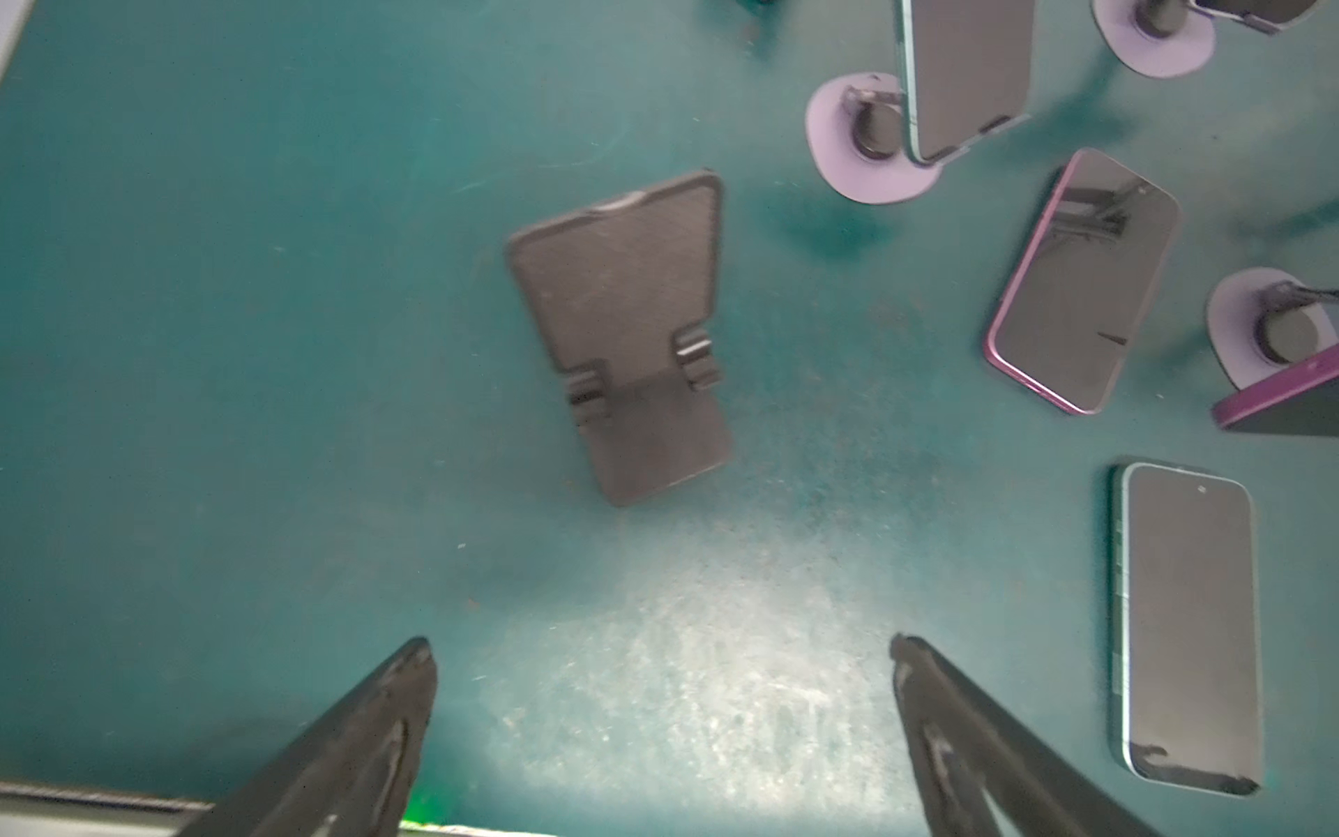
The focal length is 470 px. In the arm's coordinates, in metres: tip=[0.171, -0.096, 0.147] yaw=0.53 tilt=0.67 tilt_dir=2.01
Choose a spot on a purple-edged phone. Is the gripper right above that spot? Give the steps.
Purple-edged phone: pixel (1076, 300)
Spot straight below the gripper: (636, 572)
Offset right in the picture ≈ 0.255 m
Offset up in the picture ≈ 0.138 m
Picture right, in the arm's axes = (cos(yaw), sin(yaw)) = (cos(0.53), sin(0.53)) = (0.863, 0.506)
Picture up, in the arm's axes = (-sin(yaw), cos(yaw)) = (-0.506, 0.863)
Move = offset right × picture right + offset up × picture up = 0.255 × (0.863, 0.506) + 0.138 × (-0.506, 0.863) = (0.150, 0.248) m
New position = tip + move = (0.171, -0.096) + (0.150, 0.248) = (0.321, 0.152) m
Length of the move = √(0.150² + 0.248²) = 0.290 m
Lined up (within 0.02 m)? 0.290 ≥ 0.02, so no
